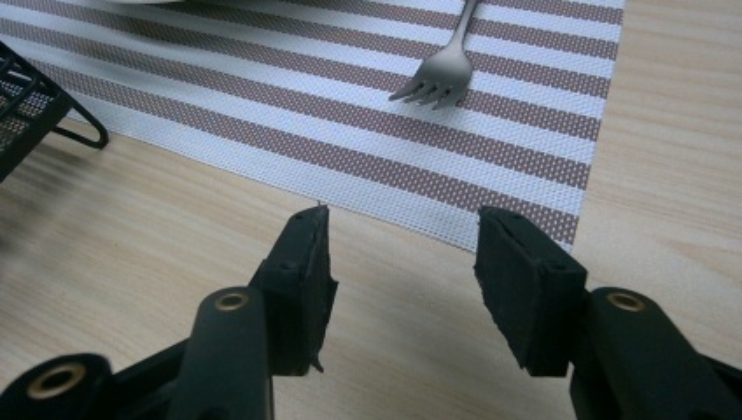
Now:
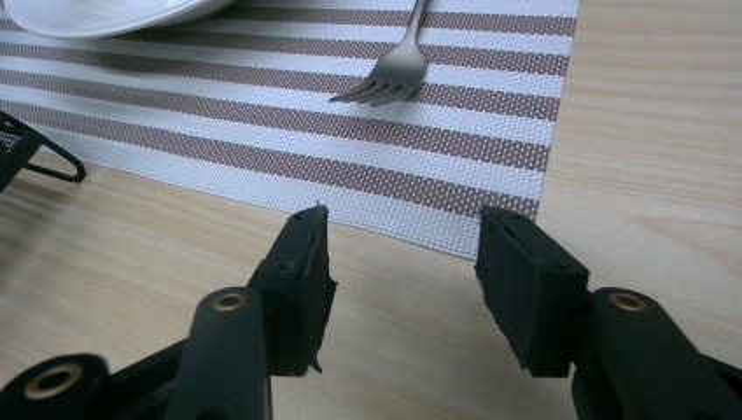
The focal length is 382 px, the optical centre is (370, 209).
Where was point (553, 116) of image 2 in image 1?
[594, 136]
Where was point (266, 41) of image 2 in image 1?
[307, 26]
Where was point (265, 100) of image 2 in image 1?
[305, 87]
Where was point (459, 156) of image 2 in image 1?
[503, 166]
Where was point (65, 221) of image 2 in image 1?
[87, 189]
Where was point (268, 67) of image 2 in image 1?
[308, 54]
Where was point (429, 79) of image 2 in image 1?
[474, 86]
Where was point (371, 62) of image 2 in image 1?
[416, 61]
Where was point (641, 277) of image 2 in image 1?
[672, 297]
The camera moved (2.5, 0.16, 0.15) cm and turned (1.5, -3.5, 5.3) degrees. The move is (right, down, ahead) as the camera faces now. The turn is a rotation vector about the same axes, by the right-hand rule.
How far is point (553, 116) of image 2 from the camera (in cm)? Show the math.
Match in image 1: (594, 136)
Lens distortion: small
Corrected for the turn = (594, 136) rotated by (-1.5, 3.5, -5.3) degrees = (618, 122)
Disparity in x = 618 - 553 = 65 px
Pixels from centre = 618 - 370 = 248 px
Depth = (focal length * move right - pixels from centre * move ahead) / disparity = (382 * 2.5 - 248 * 0.15) / 65 = (955 - 37.2) / 65 = 917.8 / 65 = 14.1 cm
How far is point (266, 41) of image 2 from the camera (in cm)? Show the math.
Match in image 1: (307, 26)
Lens distortion: small
Corrected for the turn = (307, 26) rotated by (-1.5, 3.5, -5.3) degrees = (316, 45)
Disparity in x = 316 - 266 = 50 px
Pixels from centre = 316 - 370 = -54 px
Depth = (focal length * move right - pixels from centre * move ahead) / disparity = (382 * 2.5 - (-54) * 0.15) / 50 = (955 - (-8.1)) / 50 = 963.1 / 50 = 19.3 cm
